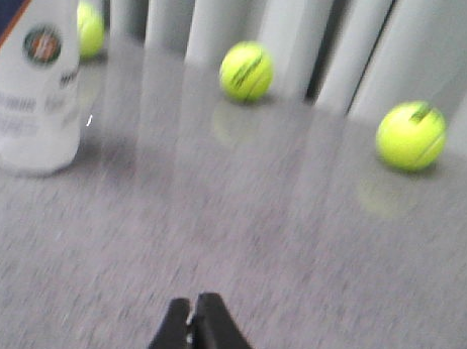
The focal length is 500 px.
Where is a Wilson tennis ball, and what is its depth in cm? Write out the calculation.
Position in the image: (410, 136)
Edge pixels: (410, 102), (410, 170)
Apparent size = 170 - 102 = 68 px
Actual size ≈ 7.3 cm
Distance = focal length × actual size / apparent size = 500 × 7.3 / 68 = 53.7 cm
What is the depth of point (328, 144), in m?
0.574
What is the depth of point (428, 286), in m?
0.385
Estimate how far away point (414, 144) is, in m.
0.512
